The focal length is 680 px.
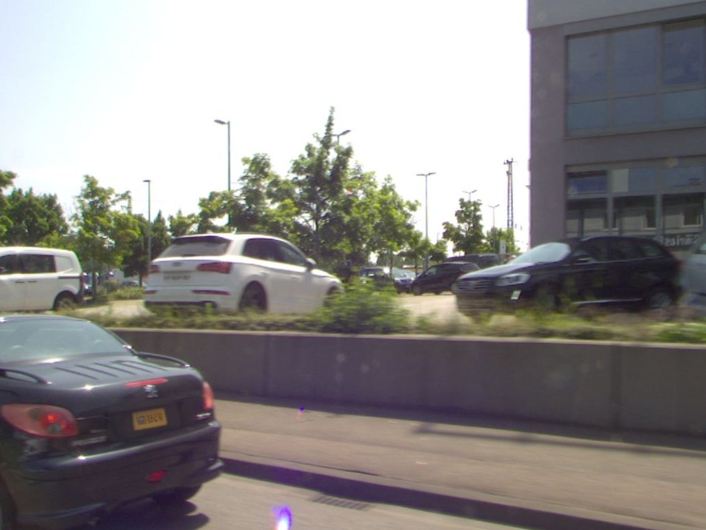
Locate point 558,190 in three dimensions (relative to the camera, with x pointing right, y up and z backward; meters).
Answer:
(5.13, 1.79, -17.37)

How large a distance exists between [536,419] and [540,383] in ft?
1.19

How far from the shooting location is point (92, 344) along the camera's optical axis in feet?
14.6

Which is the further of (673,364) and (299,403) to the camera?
(299,403)

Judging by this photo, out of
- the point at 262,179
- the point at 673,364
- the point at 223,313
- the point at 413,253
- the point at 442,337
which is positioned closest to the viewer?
the point at 673,364

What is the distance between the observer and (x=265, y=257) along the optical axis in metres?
11.6

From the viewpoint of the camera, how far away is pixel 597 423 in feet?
22.2

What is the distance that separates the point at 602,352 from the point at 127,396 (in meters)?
4.94

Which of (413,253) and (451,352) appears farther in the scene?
(413,253)

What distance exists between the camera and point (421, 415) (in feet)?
24.5

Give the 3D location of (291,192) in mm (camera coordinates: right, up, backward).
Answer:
(-2433, 2698, -26497)

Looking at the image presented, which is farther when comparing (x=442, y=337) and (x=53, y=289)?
(x=53, y=289)

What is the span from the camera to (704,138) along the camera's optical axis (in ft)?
53.1

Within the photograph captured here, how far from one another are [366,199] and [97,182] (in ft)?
52.9

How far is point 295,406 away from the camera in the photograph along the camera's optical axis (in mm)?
8107

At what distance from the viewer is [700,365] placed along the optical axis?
6421 mm

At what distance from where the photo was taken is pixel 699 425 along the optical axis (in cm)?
635

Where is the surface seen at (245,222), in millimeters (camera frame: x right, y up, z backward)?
(-3972, 1491, -24693)

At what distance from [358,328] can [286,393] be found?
1214mm

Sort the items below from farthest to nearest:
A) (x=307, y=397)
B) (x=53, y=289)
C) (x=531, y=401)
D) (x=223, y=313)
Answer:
(x=53, y=289)
(x=223, y=313)
(x=307, y=397)
(x=531, y=401)

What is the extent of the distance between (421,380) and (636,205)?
19.9 m

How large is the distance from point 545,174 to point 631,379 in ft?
37.8

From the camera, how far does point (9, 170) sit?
28753mm
